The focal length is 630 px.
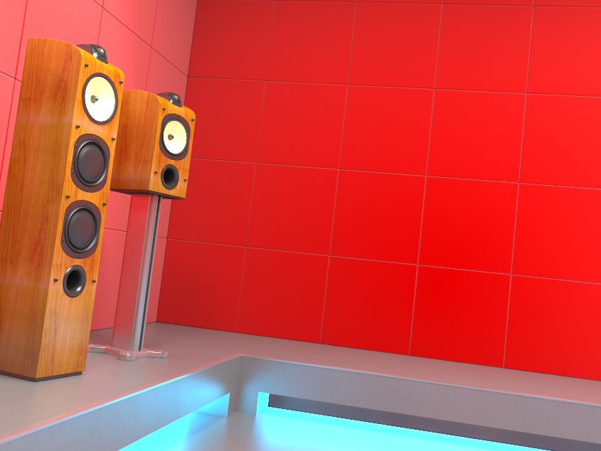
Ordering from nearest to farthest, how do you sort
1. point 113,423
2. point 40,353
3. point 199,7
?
point 113,423, point 40,353, point 199,7

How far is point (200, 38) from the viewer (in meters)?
3.89

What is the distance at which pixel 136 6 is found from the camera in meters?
3.21

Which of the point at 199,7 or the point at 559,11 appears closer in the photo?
the point at 559,11

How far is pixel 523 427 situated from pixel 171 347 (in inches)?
60.1

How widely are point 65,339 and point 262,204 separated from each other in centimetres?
188

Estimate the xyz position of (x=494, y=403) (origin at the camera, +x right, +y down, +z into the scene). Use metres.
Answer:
(0.80, 0.73, 2.58)

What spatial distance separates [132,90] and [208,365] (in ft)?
3.69

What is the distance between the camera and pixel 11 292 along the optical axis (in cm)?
193

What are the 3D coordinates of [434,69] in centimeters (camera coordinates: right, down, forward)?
(76, -89, 356)

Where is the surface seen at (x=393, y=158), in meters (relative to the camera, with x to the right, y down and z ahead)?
(0.53, -0.38, 3.56)

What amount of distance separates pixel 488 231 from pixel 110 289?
6.62ft

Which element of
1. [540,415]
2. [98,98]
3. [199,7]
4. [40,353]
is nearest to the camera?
[40,353]

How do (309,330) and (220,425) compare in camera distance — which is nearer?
(220,425)

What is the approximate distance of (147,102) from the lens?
2478mm

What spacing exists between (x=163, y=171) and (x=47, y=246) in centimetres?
67

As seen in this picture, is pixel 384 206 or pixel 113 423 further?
pixel 384 206

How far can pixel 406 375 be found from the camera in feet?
8.92

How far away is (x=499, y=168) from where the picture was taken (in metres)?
3.43

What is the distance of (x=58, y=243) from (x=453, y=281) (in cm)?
220

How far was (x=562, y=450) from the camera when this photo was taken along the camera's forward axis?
2691 millimetres

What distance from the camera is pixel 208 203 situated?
3.78 m

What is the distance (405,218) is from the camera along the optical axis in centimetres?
352
